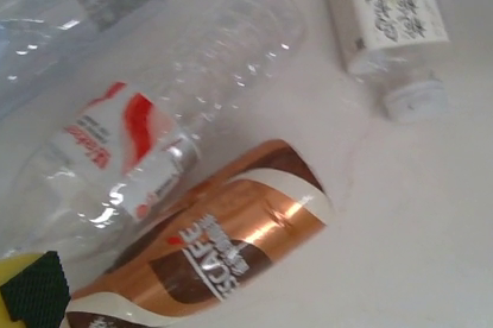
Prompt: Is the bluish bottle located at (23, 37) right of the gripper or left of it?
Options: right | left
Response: left

